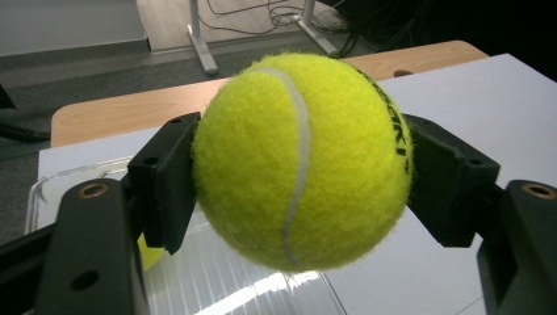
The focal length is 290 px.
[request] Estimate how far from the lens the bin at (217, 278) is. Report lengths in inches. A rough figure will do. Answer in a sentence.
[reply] Relative to the camera, the bin at (217, 278) sits at a depth of 9 in.
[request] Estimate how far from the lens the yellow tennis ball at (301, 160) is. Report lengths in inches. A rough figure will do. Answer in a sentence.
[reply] Relative to the camera, the yellow tennis ball at (301, 160) sits at a depth of 3 in.
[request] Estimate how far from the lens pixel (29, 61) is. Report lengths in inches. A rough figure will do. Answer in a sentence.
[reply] Relative to the camera, pixel (29, 61) sits at a depth of 57 in.
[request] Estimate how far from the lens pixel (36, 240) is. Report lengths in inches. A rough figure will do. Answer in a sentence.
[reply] Relative to the camera, pixel (36, 240) sits at a depth of 3 in.
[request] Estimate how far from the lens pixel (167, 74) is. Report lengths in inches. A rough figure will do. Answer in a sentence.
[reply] Relative to the camera, pixel (167, 74) sits at a depth of 61 in.
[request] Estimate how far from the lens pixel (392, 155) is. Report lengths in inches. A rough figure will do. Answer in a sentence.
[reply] Relative to the camera, pixel (392, 155) sits at a depth of 3 in.
